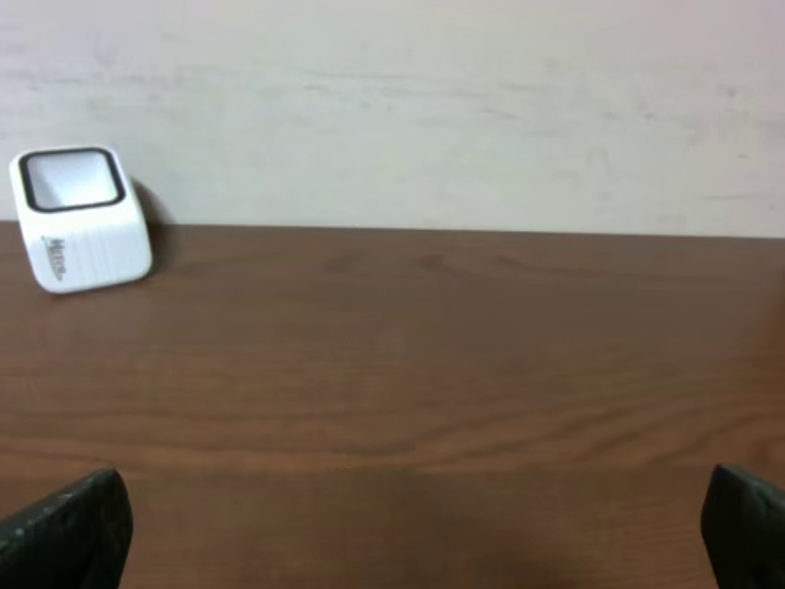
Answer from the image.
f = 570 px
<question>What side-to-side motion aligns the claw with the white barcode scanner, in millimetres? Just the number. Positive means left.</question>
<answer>+259</answer>
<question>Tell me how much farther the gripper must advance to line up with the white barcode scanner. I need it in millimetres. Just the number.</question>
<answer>358</answer>
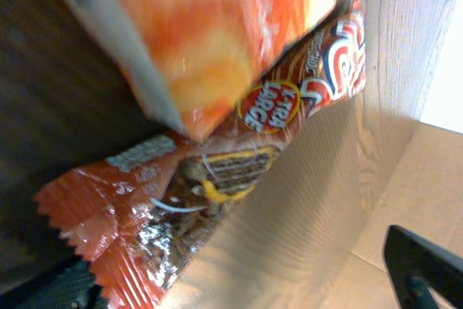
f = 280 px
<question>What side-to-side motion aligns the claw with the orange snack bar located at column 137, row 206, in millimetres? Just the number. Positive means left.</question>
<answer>+30</answer>
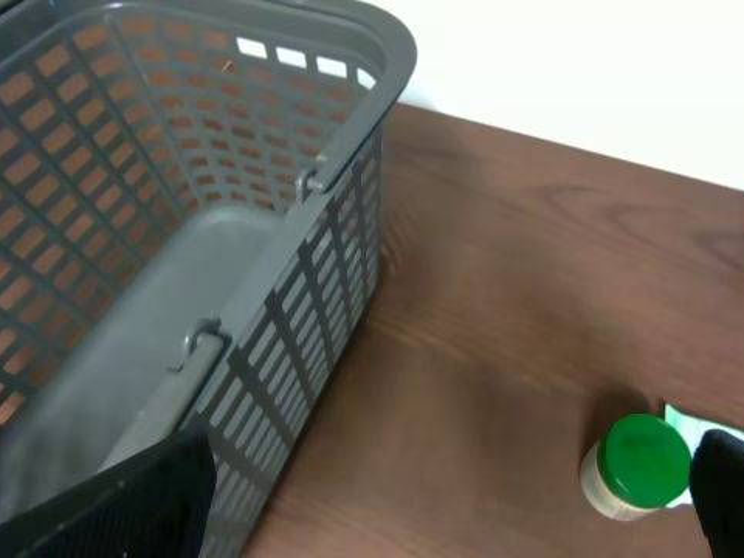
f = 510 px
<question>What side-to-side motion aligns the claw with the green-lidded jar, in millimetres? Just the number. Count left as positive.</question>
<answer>-140</answer>
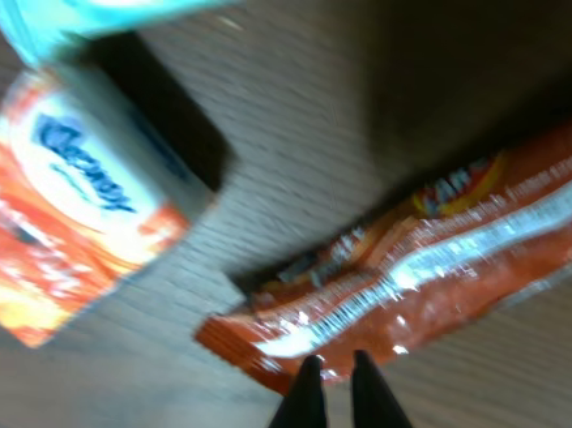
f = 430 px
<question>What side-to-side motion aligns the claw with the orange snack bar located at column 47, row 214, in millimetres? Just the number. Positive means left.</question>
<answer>+73</answer>
